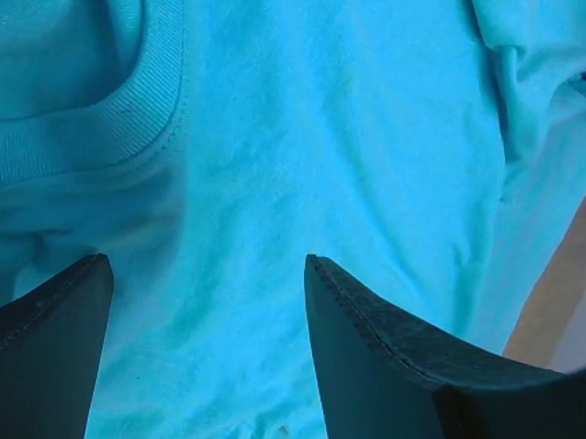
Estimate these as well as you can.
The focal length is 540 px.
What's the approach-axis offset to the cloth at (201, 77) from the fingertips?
5.2 centimeters
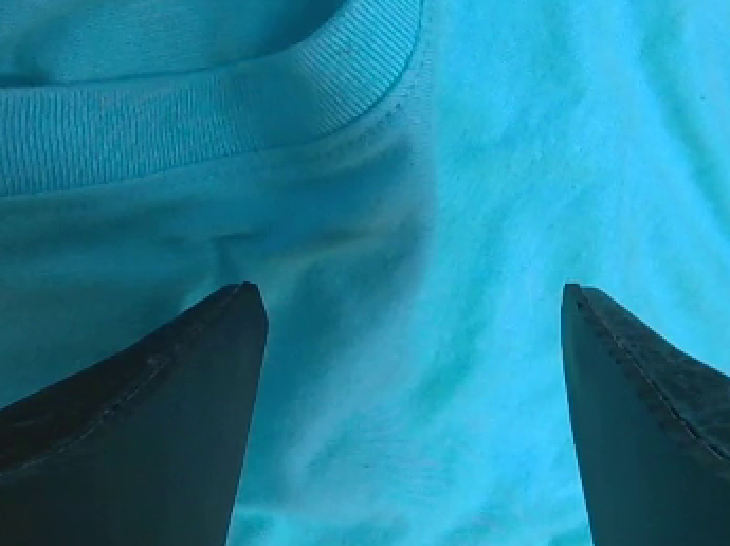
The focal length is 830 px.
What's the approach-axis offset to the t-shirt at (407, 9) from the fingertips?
3.3 centimeters
